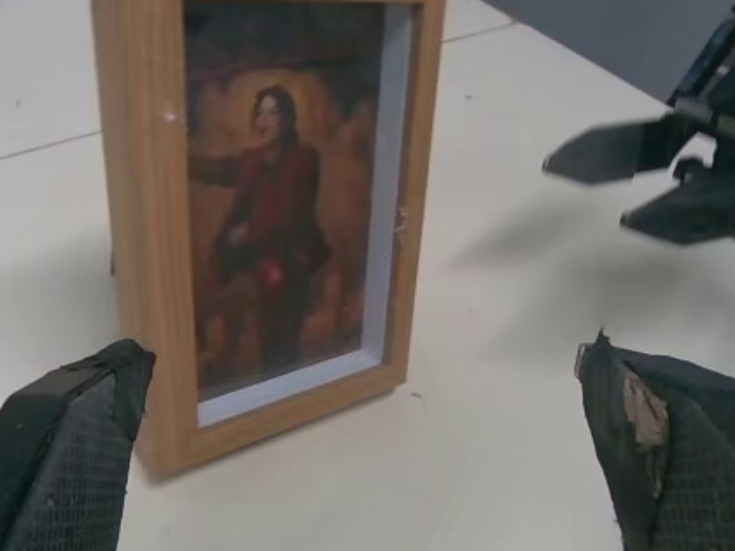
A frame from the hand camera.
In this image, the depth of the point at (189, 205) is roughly 21 cm.
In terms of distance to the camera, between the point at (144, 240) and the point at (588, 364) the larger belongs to the point at (144, 240).
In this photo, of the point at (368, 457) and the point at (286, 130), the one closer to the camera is the point at (286, 130).
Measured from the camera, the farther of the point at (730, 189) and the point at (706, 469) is the point at (730, 189).
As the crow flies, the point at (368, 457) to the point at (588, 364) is 18 cm.
